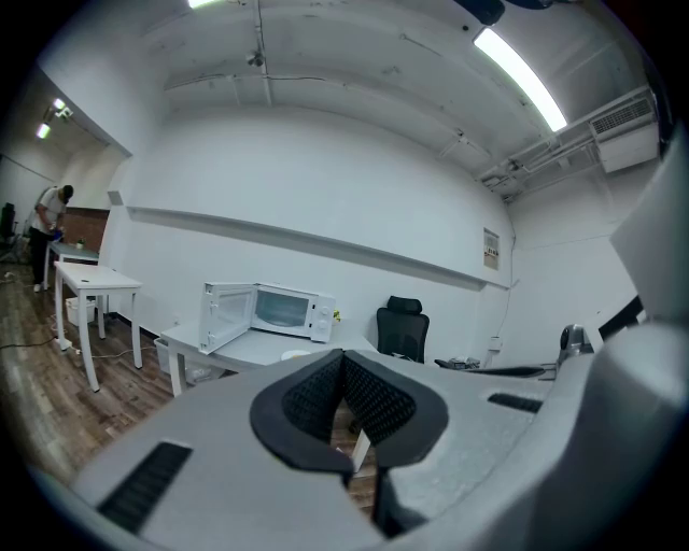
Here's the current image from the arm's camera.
The point at (352, 137) — depth? Roughly is fine. Spell it out. -> One hundred fifty-six centimetres
Is the point at (439, 177) farther from the camera than the point at (284, 284)? -> Yes
Tell me the distance from the viewpoint to the point at (282, 270). Roughly is fine. Spell it out. -> One hundred fifty centimetres
What distance separates the point at (331, 273) from the camera? Roughly is fine. Spell it out. -> One hundred fifty-nine centimetres
Checking: how far is the point at (325, 175) from my camera right now? Roughly is fine. Spell it out. -> One hundred forty-seven centimetres
